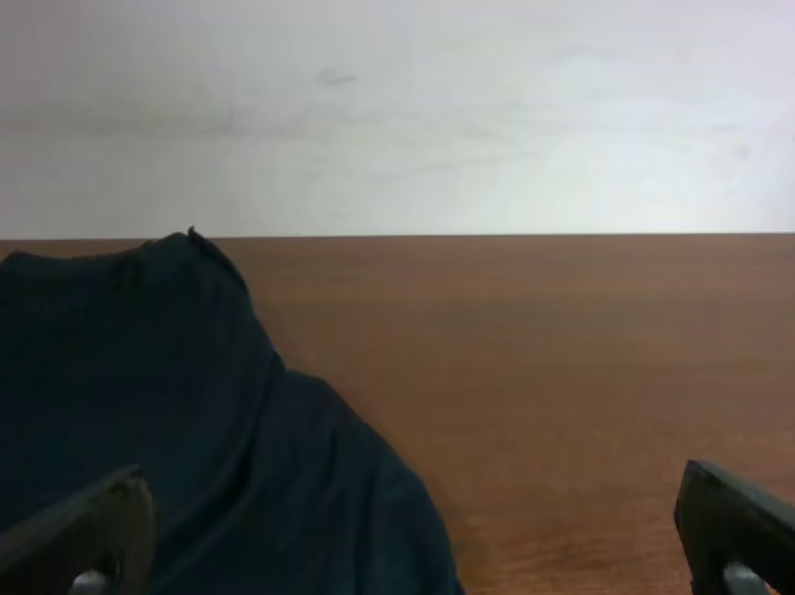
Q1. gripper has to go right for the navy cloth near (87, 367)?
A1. no

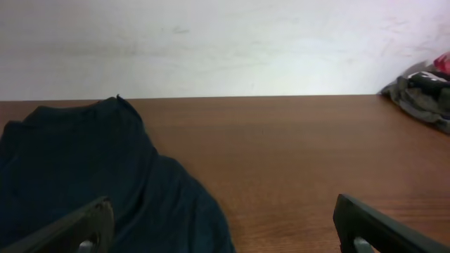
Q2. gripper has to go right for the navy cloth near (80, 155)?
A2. no

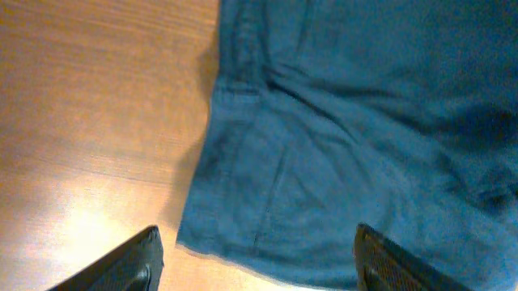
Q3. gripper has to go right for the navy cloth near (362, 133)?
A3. yes

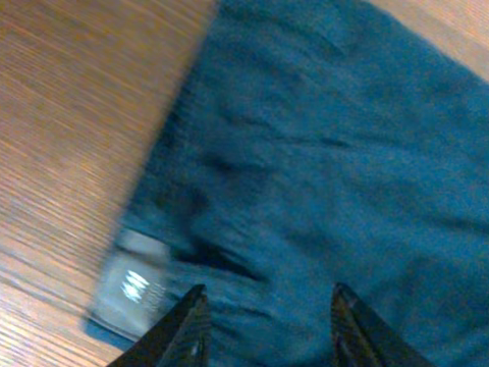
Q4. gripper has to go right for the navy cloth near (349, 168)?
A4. yes

